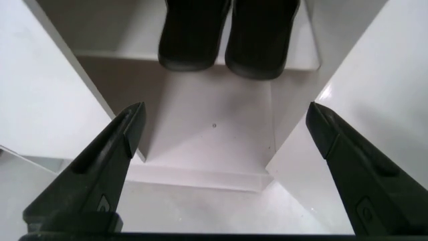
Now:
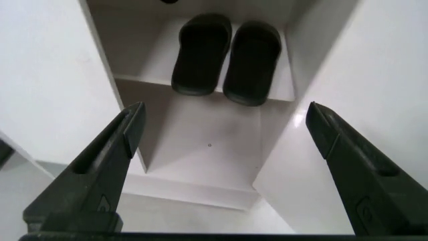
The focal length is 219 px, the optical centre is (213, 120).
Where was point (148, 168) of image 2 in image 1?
[146, 157]
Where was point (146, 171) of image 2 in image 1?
[144, 161]
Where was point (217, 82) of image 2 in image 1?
[218, 52]
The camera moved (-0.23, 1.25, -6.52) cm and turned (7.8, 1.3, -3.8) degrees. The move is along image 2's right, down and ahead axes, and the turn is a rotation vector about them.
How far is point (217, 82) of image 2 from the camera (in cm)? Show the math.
Match in image 1: (218, 52)
Lens distortion: small
Without the rotation = (218, 52) rotated by (-7.8, -1.3, 3.8) degrees = (216, 84)
Shift in y = 84 - 82 = 2 px, too small to triangulate
Depth by eye ≈ 31.4 cm
